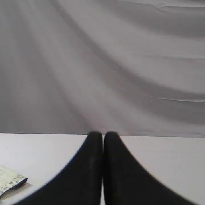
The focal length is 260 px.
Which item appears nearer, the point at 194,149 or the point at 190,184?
the point at 190,184

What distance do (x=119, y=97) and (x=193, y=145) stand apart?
879mm

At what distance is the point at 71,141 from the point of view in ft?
2.19

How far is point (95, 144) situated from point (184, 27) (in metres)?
1.46

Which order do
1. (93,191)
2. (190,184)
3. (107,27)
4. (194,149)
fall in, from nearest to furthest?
(93,191), (190,184), (194,149), (107,27)

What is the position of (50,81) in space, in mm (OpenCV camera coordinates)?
(-291, -120, 1462)

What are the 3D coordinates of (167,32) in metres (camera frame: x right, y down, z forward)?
(0.361, -0.386, 1.422)

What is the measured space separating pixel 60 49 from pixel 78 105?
0.34 metres

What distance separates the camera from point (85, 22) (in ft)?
4.51

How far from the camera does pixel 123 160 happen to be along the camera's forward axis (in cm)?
8.9

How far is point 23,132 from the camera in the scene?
5.031 ft

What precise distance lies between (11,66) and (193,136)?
115.0 cm

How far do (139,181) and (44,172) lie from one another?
1.631 feet

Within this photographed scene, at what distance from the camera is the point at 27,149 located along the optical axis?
631mm

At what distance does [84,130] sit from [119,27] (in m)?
0.64

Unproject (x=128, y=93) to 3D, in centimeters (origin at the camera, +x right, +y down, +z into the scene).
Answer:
(15.1, -5.4, 151.6)

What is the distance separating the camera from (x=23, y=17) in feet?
4.42

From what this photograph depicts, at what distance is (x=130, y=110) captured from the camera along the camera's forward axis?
60.92 inches

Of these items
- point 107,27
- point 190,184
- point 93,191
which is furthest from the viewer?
point 107,27

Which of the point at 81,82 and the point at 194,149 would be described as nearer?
the point at 194,149

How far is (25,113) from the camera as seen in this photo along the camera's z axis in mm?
1504

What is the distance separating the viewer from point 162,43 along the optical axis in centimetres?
143.8
